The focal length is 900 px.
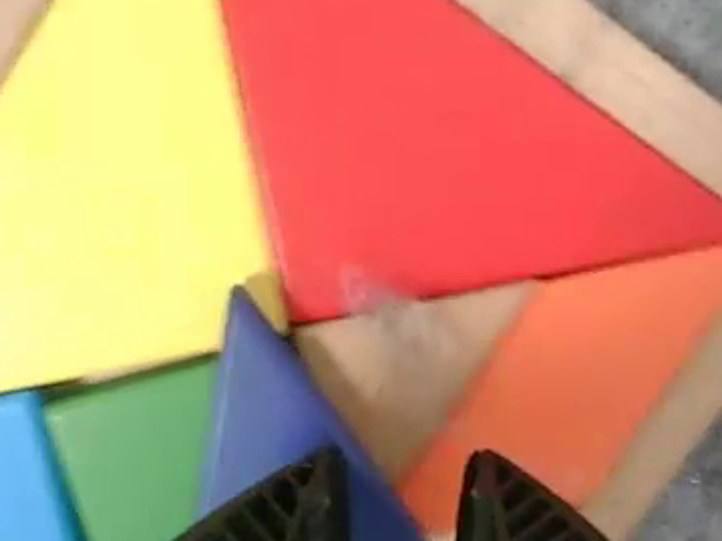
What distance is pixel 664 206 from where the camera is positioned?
0.13 metres

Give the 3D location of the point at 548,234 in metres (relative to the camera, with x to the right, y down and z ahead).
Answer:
(0.027, -0.005, 0.130)

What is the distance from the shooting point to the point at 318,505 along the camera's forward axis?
0.368 ft

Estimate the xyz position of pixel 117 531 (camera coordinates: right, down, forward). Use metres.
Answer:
(-0.035, 0.038, 0.133)

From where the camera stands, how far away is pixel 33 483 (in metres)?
0.13

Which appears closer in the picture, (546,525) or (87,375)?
(546,525)

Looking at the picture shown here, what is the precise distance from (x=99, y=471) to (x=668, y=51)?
10.5 cm

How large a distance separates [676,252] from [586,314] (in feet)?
0.05

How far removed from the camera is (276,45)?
0.415 feet

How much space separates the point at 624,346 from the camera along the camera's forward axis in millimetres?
132

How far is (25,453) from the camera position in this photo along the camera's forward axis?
0.13 meters

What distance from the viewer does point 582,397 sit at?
133mm

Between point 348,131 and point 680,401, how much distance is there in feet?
0.21

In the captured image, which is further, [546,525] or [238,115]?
[238,115]

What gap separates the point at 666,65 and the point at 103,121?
7.8 cm

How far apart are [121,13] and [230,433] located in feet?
0.19

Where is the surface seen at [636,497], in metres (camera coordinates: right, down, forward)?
(0.043, 0.035, 0.136)

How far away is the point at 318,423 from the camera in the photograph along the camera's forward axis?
0.419 ft

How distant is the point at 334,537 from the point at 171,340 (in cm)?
3.6

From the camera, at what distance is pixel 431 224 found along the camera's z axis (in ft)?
0.42
